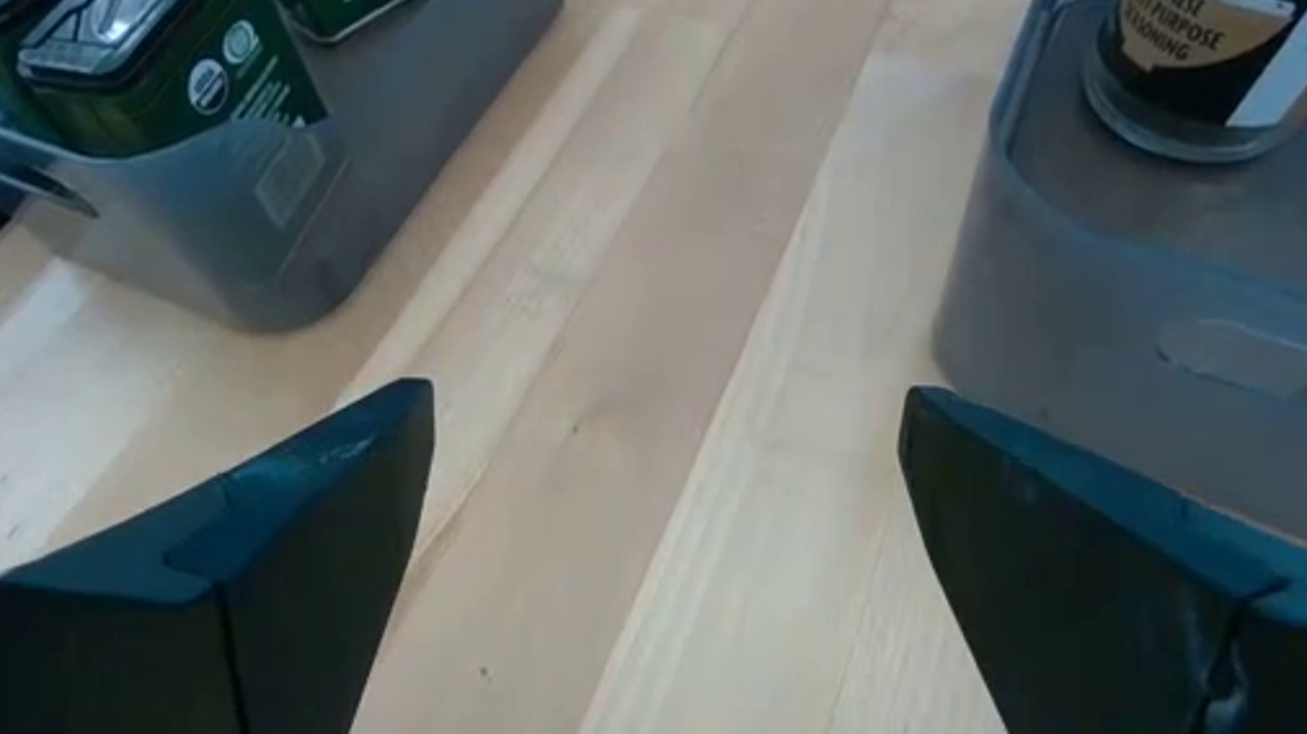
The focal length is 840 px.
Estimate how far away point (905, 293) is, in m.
0.229
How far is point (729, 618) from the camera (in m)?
0.185
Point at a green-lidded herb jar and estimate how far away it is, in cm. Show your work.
Pixel: (161, 58)
Endpoints: (51, 110), (272, 3)
Span in the image = √((272 - 51)² + (110 - 3)²) = 246 px
Physical span ≈ 6.0 cm
Distance = focal length · physical span / span in the image = 840 · 6.0 / 246 = 20.5 cm
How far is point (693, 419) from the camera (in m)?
0.213
